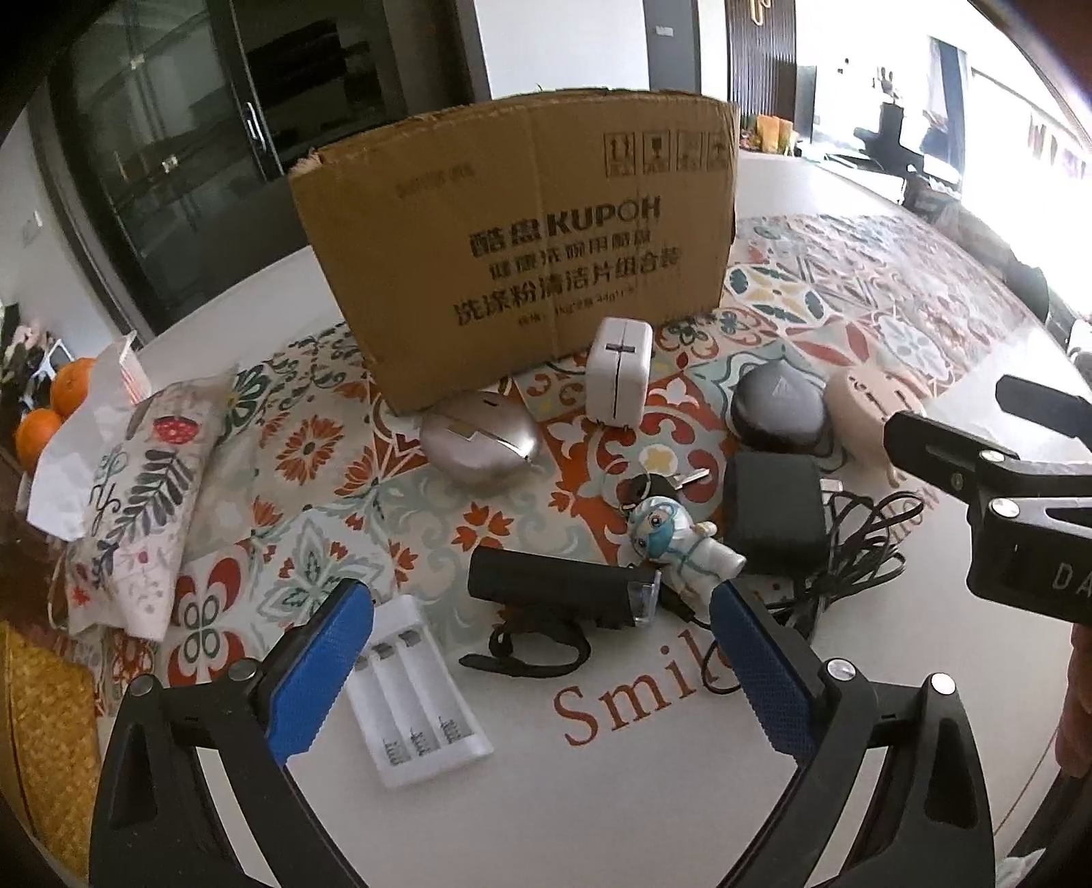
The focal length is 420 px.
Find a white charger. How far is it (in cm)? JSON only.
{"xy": [620, 358], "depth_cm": 18.9}
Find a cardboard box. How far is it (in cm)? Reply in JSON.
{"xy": [476, 238], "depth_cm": 17.0}
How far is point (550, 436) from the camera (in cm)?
22.2
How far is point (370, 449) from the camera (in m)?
0.232
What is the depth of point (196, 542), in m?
0.207
